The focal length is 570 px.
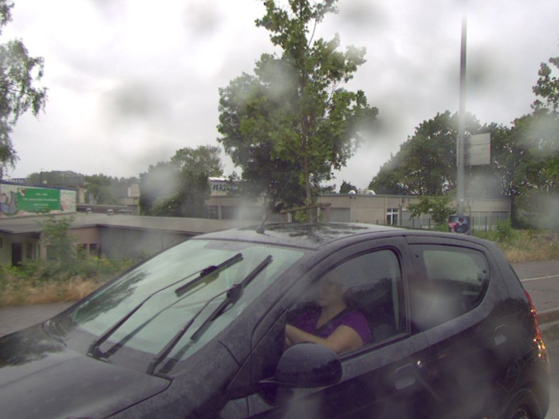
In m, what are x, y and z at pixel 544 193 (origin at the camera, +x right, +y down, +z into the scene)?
(32.91, -1.88, 70.45)

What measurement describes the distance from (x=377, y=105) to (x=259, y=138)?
2619mm

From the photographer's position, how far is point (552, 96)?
2201cm

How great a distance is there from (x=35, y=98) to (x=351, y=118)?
86.4 ft

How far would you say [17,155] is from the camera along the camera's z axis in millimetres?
33173

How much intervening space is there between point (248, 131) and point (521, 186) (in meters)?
66.6

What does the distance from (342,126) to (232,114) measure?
32867 millimetres

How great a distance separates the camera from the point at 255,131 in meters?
12.7

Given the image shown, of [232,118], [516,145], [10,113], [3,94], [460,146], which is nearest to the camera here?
[460,146]

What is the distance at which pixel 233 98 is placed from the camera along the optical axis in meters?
12.1

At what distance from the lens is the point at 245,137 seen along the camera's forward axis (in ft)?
43.9

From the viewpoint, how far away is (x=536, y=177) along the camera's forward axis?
70247 millimetres

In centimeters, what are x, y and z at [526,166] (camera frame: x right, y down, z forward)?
(3086, -517, 7109)

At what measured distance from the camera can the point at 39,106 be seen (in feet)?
109

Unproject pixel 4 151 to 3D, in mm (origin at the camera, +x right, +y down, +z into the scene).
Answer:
(-15722, -3197, 32686)

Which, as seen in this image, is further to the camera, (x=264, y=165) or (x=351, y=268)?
(x=264, y=165)

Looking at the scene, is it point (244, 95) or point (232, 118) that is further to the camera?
point (232, 118)

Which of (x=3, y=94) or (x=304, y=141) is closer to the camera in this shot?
(x=304, y=141)

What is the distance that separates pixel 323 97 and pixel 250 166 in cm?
2964

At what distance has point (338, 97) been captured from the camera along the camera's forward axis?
12.9 metres

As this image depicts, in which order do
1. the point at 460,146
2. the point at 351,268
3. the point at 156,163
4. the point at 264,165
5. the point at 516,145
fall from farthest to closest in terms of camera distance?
the point at 516,145 → the point at 156,163 → the point at 264,165 → the point at 460,146 → the point at 351,268

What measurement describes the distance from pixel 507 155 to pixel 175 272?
81.2m

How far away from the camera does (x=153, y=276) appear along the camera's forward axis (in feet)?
10.2
